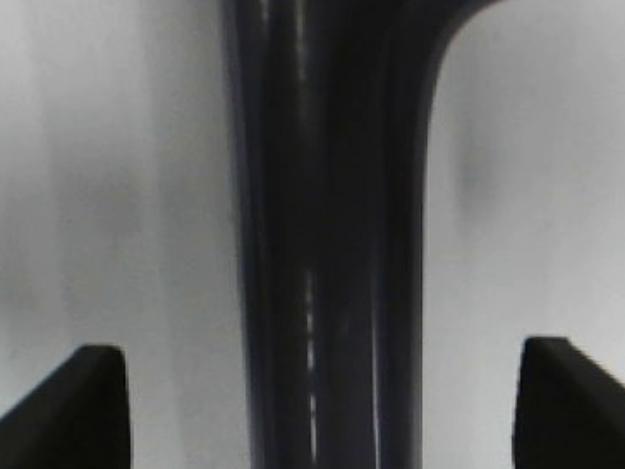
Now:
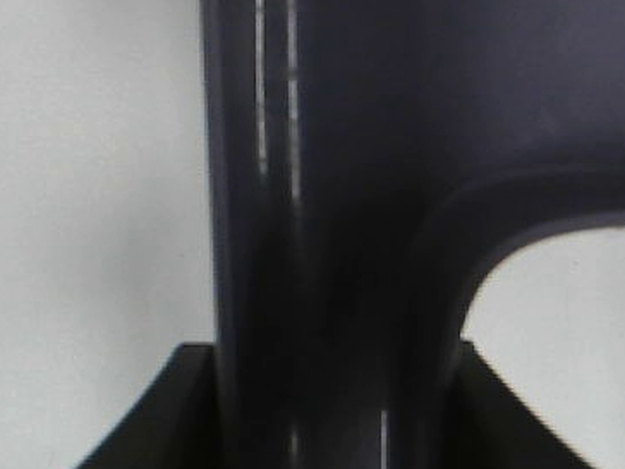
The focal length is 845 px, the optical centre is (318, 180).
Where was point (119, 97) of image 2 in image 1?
out of view
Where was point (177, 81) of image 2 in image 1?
out of view
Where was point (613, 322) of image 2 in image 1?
out of view
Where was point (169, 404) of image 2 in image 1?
on the gripper
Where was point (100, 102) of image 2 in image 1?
out of view
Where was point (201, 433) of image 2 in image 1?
on the gripper
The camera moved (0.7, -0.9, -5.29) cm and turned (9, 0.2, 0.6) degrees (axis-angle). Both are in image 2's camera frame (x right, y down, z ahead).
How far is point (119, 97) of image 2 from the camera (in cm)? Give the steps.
Same point in image 1: out of view, so can't triangulate
Depth by eye ≈ 20.2 cm
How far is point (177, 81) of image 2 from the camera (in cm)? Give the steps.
Same point in image 1: out of view, so can't triangulate
Depth by eye ≈ 20.3 cm
